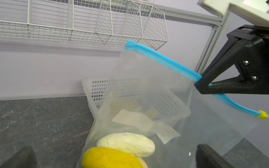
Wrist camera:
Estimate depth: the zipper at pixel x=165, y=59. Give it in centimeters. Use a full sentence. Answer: The zipper at pixel x=165, y=59 sits 22.5 cm from the camera.
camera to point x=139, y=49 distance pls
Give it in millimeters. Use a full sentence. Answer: From the lens, point x=139, y=49 is about 215 mm away.
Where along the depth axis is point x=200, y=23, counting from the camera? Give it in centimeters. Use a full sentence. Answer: The depth of point x=200, y=23 is 84.2 cm.
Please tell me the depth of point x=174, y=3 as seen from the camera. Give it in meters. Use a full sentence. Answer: The z-distance from the camera to point x=174, y=3 is 0.696 m.
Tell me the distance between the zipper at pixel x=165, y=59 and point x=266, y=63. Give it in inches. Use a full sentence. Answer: The distance from the zipper at pixel x=165, y=59 to point x=266, y=63 is 4.3 in.
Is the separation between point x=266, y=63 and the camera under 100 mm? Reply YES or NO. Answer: NO
